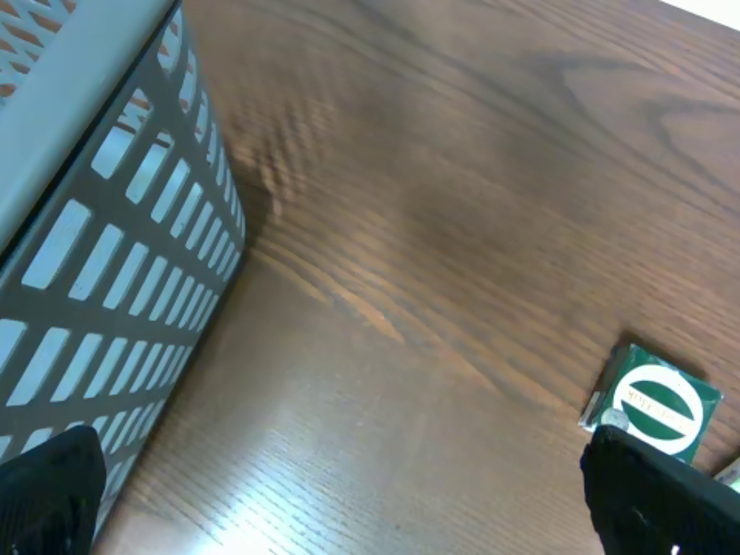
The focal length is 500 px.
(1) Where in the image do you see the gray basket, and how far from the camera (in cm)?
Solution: (25, 232), 11.1 cm
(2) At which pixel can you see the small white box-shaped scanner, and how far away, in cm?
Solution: not in this picture
